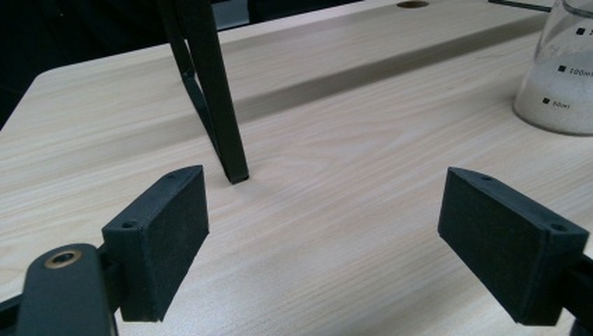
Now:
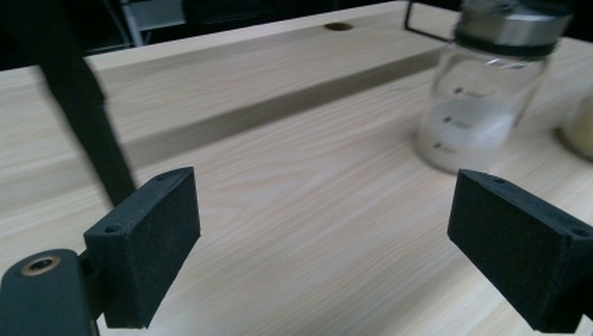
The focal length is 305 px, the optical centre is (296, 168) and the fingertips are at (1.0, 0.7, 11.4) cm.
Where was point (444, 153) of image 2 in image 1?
[556, 107]
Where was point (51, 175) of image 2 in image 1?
[155, 132]
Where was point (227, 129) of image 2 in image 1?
[310, 94]
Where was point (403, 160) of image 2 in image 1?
[500, 120]
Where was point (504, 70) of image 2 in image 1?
out of view
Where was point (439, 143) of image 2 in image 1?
[549, 98]
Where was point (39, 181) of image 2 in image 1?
[147, 136]
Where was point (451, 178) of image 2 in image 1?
[561, 137]
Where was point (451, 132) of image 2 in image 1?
[564, 84]
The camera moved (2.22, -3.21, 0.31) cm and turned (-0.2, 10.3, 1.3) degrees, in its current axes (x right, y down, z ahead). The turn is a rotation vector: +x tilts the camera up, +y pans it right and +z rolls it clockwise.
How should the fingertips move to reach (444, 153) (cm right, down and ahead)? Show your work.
Match in image 1: (556, 107)
Lens distortion: small
Without the rotation = (556, 107) rotated by (0.2, -10.3, -1.3) degrees = (472, 109)
Disparity in y = 109 − 153 = -44 px
Pixels from centre = 109 − 168 = -59 px
Depth = (focal length × move down − pixels from centre × move ahead) ÷ disparity = (305 × (-3.21) − (-59) × 0.31) ÷ (-44) = (-979.05 − (-18.29)) ÷ (-44) = -960.76 ÷ (-44) = 21.8 cm
Right of the camera = (x − centre x) × depth ÷ focal length = (444 − 296) × 21.8 ÷ 305 = 10.6 cm
Down from the camera = (y − centre y) × depth ÷ focal length = (153 − 168) × 21.8 ÷ 305 = -1.1 cm
From the fingertips = (right, down, depth) − fingertips = (10.6, -1.1, 21.8) − (1.0, 0.7, 11.4) = (9.6, -1.8, 10.4) cm
Between the fingers? no
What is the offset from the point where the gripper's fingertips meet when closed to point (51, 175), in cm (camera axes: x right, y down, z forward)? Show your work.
Match in image 1: (155, 132)
Lens distortion: small
Without the rotation = (155, 132) rotated by (0.2, -10.3, -1.3) degrees = (81, 131)
Disparity in y = 131 − 175 = -44 px
Pixels from centre = 131 − 168 = -37 px
Depth = (focal length × move down − pixels from centre × move ahead) ÷ disparity = (305 × (-3.21) − (-37) × 0.31) ÷ (-44) = (-979.05 − (-11.47)) ÷ (-44) = -967.58 ÷ (-44) = 22.0 cm
Right of the camera ≈ -18.0 cm
Down from the camera ≈ 0.5 cm
From the fingertips = (right, down, depth) − fingertips = (-18.0, 0.5, 22.0) − (1.0, 0.7, 11.4) = (-19.0, -0.2, 10.6) cm
Between the fingers? no
